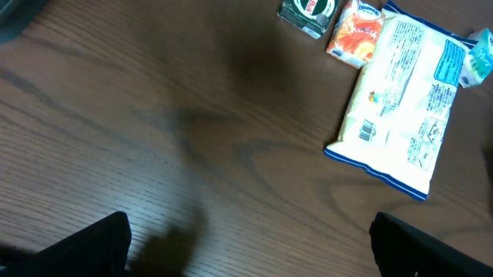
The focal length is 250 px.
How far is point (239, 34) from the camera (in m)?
0.296
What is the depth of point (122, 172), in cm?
25.5
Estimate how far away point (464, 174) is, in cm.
37.2
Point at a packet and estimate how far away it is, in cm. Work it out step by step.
Pixel: (358, 26)
Endpoints: (337, 24), (376, 42)
Size in the image = √((376 - 337)² + (42 - 24)²) = 43 px
Real size ≈ 5.3 cm
Depth = focal length × real size / size in the image = 250 × 5.3 / 43 = 30.8 cm
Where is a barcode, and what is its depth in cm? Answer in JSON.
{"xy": [367, 130], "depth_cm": 29.5}
